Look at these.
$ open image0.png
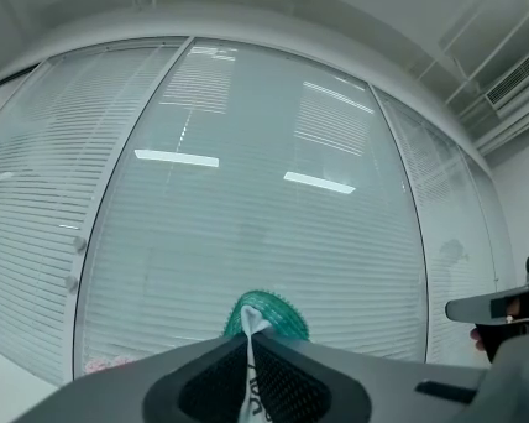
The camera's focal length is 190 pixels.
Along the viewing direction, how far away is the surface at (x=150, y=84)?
about 607 millimeters
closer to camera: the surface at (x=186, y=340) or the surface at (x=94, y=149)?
the surface at (x=186, y=340)
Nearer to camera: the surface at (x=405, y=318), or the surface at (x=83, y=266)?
the surface at (x=83, y=266)
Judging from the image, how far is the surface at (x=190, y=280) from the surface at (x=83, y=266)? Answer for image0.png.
about 273 millimeters
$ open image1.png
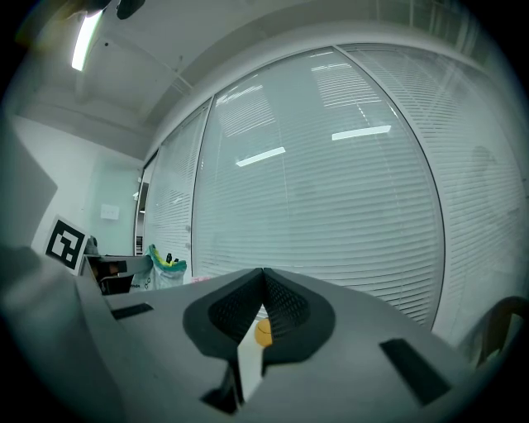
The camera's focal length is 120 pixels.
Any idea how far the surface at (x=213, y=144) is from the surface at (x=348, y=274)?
about 916 millimeters
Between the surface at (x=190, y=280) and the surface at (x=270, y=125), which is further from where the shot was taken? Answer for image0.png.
the surface at (x=270, y=125)
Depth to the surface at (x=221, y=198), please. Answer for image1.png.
about 584 millimeters
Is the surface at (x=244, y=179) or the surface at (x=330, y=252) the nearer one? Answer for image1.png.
the surface at (x=330, y=252)
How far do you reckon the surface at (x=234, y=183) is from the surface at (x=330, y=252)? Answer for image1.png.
about 470 millimeters
